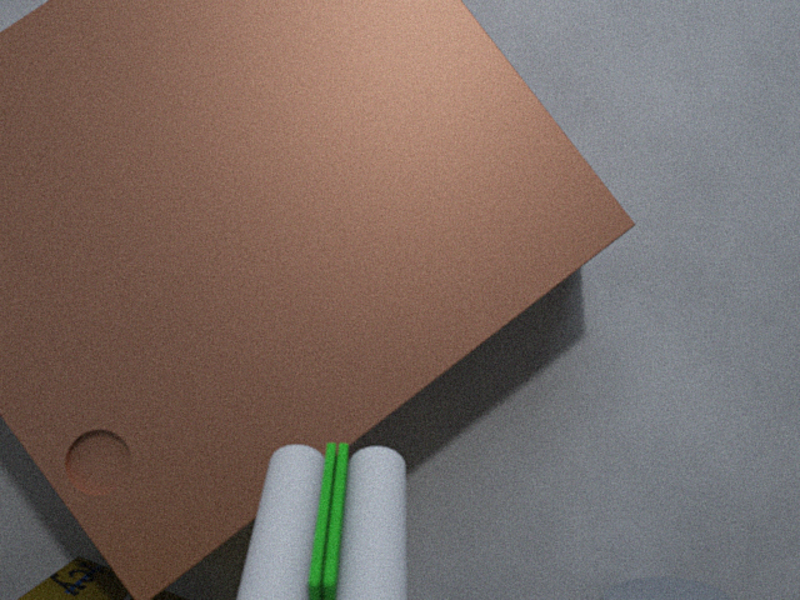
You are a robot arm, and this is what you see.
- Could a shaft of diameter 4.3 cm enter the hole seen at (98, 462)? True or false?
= false
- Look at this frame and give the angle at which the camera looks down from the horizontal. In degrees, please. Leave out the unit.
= 84
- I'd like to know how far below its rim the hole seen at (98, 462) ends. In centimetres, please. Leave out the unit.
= 0.3
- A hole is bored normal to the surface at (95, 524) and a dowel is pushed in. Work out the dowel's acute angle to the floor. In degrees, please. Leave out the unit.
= 90
